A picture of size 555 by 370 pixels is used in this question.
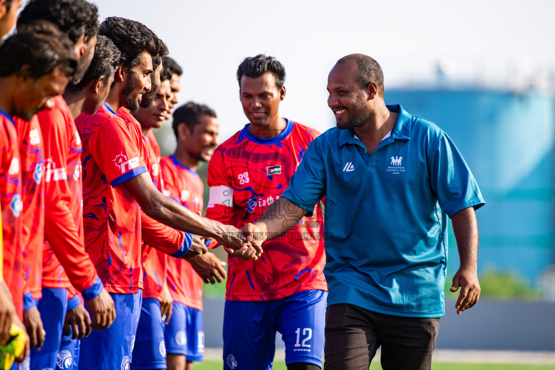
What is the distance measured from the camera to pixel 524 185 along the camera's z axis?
58.8 m

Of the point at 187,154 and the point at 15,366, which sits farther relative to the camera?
the point at 187,154

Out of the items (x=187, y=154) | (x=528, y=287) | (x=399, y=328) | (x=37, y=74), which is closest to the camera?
(x=37, y=74)

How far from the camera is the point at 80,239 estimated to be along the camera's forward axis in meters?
6.20

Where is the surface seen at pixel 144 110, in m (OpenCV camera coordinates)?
(-1.41, -0.79, 13.00)

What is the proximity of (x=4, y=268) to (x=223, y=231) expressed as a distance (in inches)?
161

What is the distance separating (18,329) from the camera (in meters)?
5.06

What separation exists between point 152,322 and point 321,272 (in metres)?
1.90

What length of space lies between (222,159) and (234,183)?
312mm

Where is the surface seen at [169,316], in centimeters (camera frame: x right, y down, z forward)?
(-109, 133, 1241)

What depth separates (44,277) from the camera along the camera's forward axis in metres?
6.25

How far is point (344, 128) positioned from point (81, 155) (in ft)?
6.39

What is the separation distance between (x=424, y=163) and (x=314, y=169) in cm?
99

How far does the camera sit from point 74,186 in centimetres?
658

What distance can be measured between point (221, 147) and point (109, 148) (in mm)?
3256

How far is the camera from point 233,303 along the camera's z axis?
34.7 feet

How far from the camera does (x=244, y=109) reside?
37.7ft

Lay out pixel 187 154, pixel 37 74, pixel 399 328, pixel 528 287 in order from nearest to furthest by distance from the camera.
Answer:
1. pixel 37 74
2. pixel 399 328
3. pixel 187 154
4. pixel 528 287

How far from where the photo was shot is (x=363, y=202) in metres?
8.40

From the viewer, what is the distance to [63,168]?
242 inches

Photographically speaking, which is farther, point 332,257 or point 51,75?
point 332,257

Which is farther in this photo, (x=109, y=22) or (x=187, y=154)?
(x=187, y=154)

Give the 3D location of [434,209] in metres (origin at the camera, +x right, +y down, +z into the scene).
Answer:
(1.07, 0.16, 8.37)
